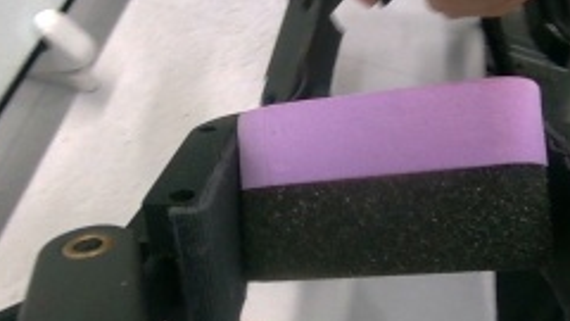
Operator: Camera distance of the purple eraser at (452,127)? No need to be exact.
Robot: Depth: 4 inches.
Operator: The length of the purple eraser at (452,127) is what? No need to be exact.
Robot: That's around 2 inches.
